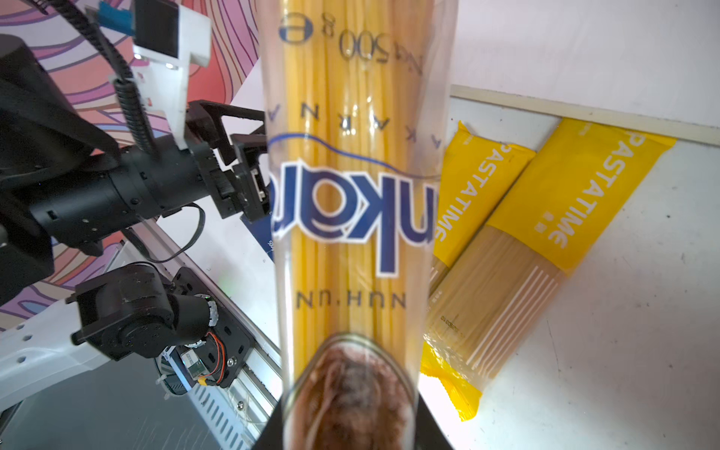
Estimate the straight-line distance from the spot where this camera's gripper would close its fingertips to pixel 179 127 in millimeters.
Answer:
203

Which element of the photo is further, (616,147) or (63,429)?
(63,429)

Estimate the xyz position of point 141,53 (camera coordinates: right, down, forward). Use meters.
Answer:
(-0.136, -0.107, 0.168)

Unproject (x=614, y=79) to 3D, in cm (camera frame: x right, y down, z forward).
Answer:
(23.8, -12.0, 22.2)

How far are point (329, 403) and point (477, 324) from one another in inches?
9.07

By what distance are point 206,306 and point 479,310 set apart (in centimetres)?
35.1

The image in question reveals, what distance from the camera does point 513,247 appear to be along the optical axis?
9.67 inches

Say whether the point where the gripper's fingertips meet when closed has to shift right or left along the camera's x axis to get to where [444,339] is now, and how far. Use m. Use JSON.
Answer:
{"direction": "right", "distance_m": 0.096}

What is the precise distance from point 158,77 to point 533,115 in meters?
0.380

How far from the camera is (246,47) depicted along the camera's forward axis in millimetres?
584

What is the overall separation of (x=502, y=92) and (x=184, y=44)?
285 mm

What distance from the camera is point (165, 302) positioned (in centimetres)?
29.2

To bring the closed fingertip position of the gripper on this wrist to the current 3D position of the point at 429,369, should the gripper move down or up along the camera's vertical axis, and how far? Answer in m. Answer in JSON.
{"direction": "down", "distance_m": 0.080}

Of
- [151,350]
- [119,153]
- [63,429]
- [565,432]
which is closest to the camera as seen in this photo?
[119,153]

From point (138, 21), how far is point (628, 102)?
0.377 m

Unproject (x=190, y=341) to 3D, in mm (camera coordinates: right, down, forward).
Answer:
(-212, 152, 347)

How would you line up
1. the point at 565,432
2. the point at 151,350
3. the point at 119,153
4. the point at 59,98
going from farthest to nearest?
1. the point at 151,350
2. the point at 565,432
3. the point at 119,153
4. the point at 59,98

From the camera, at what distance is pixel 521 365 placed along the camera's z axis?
23.9 cm

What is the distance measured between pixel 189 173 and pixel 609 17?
0.408 metres

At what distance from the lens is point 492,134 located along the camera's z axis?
31.3cm

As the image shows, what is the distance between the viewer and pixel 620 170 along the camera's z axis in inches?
9.27

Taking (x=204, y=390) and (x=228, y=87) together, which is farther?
(x=228, y=87)

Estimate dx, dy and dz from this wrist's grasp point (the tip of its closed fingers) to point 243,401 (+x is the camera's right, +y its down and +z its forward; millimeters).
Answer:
(-130, 166, 233)

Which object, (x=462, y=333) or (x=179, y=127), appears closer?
(x=179, y=127)

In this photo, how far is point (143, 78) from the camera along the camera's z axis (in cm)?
18.0

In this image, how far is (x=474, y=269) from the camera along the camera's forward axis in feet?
0.834

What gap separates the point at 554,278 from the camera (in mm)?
233
